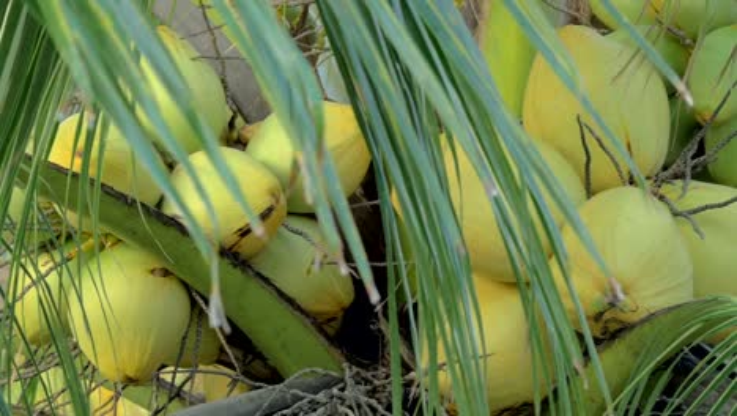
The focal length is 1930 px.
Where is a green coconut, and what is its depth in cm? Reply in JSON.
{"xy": [484, 211], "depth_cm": 254.6}
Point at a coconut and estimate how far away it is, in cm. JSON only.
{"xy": [611, 101], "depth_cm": 271.8}
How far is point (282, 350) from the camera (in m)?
2.751
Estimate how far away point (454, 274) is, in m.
1.719
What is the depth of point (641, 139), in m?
2.713
